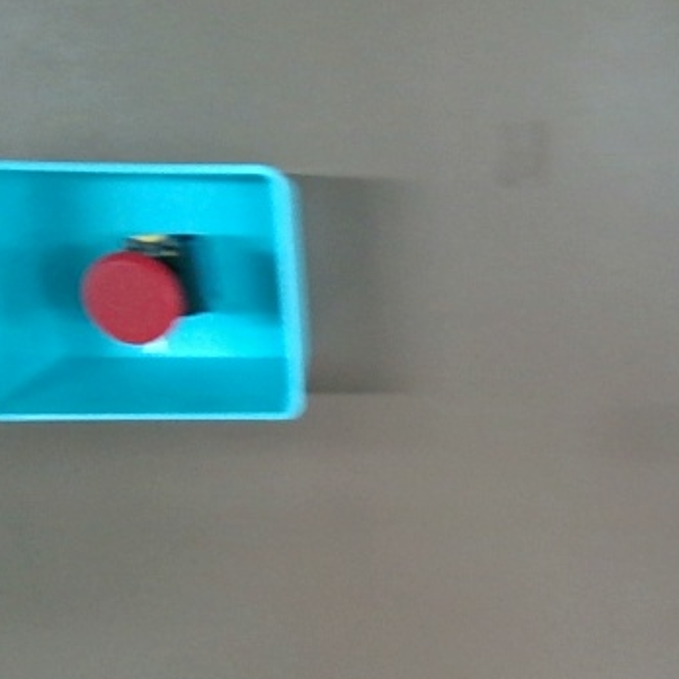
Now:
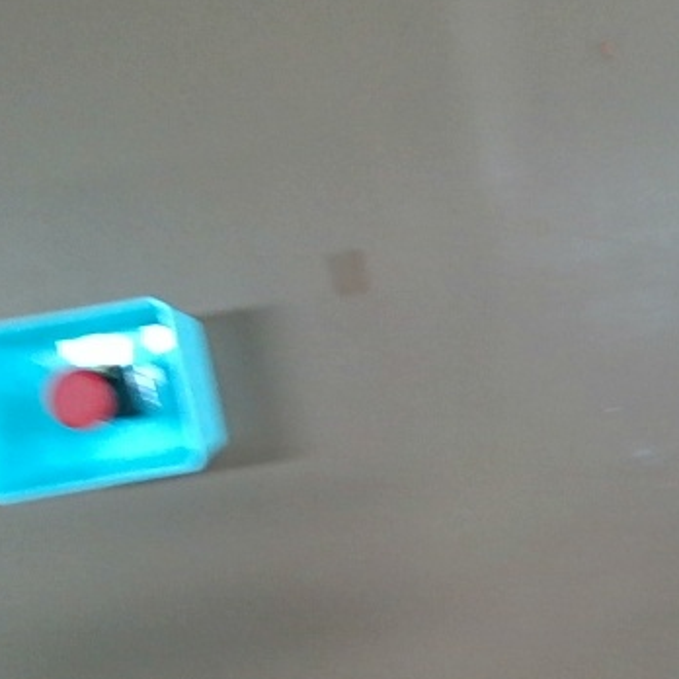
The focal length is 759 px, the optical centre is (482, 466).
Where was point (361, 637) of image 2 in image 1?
[439, 606]
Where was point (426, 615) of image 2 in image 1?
[520, 593]
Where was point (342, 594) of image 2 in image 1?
[426, 557]
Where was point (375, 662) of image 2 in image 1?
[449, 633]
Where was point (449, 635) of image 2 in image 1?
[541, 616]
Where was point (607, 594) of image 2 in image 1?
out of view
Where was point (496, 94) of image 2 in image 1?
out of view
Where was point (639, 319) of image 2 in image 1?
out of view
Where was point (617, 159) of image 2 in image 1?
out of view
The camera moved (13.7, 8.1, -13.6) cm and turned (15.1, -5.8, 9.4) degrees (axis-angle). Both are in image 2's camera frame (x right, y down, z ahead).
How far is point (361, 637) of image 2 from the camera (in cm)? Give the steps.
Same point in image 1: (439, 606)
Lens distortion: small
With the camera's turn undone = (439, 606) rotated by (-15.1, 5.8, -9.4) degrees = (559, 828)
Disparity in x = 559 − 361 = 198 px
Pixels from centre = 559 − 482 = 77 px
Depth = (focal length × move right − pixels from centre × move ahead) ÷ disparity = (759 × 13.7 − 77 × (-13.6)) ÷ 198 = (10398.3 − (-1047.2)) ÷ 198 = 11445.5 ÷ 198 = 57.8 cm
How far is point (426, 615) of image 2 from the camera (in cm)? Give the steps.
Same point in image 1: (520, 593)
Lens distortion: small
With the camera's turn undone = (520, 593) rotated by (-15.1, 5.8, -9.4) degrees = (644, 800)
Disparity in x = 644 − 426 = 218 px
Pixels from centre = 644 − 482 = 162 px
Depth = (focal length × move right − pixels from centre × move ahead) ÷ disparity = (759 × 13.7 − 162 × (-13.6)) ÷ 218 = (10398.3 − (-2203.2)) ÷ 218 = 12601.5 ÷ 218 = 57.8 cm
